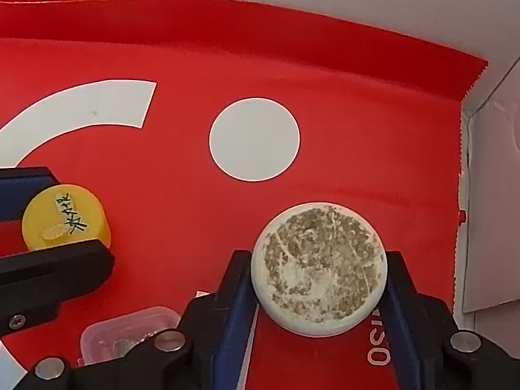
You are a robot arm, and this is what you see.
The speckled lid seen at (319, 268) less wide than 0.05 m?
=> Yes
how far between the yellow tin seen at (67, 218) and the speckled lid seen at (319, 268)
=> 0.08 m
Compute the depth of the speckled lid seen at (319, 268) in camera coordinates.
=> 0.10 m
